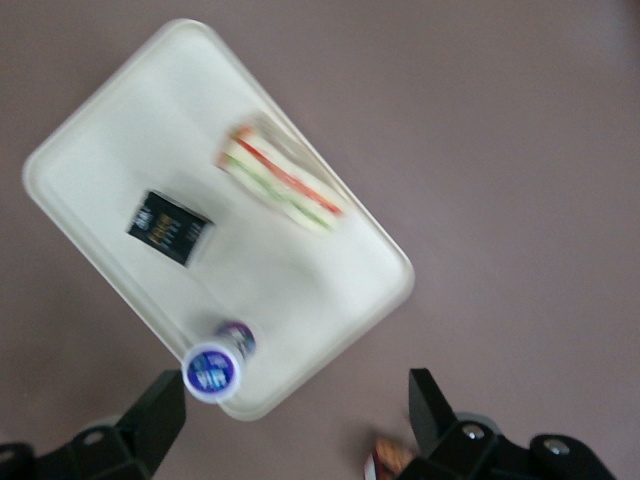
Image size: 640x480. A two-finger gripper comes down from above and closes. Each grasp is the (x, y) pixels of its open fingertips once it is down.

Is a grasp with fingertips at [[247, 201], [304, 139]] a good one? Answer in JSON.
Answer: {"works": true}

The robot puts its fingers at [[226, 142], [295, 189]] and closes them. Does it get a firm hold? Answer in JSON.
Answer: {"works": false, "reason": "finger_hits_object"}

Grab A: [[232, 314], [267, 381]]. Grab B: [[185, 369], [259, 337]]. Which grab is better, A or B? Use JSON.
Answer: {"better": "B", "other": "slips"}

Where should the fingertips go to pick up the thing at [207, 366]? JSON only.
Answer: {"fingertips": [[207, 324], [237, 394]]}

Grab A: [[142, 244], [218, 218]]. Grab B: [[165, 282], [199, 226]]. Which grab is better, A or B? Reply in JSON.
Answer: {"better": "A", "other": "finger_hits_object"}

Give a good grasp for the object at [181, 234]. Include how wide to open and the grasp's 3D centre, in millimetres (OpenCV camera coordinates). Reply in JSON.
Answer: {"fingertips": [[161, 255], [193, 198]], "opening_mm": 72, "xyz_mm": [-160, -15, 418]}

